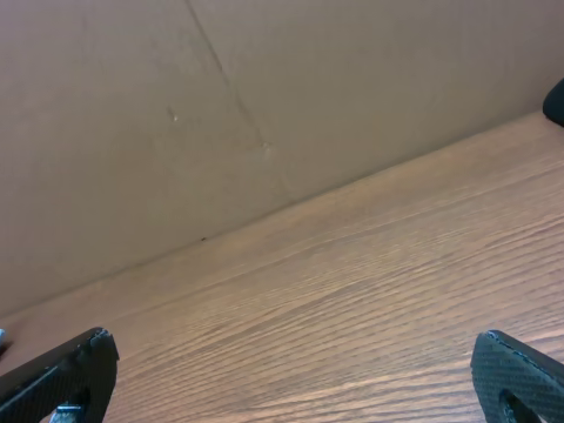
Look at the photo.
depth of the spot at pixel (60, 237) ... 28 inches.
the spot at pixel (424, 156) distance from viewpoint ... 23 inches.
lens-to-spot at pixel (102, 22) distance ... 20 inches.
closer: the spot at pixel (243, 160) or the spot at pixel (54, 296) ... The spot at pixel (243, 160).
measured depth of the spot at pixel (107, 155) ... 25 inches.
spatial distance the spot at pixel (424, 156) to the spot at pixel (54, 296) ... 31 inches.
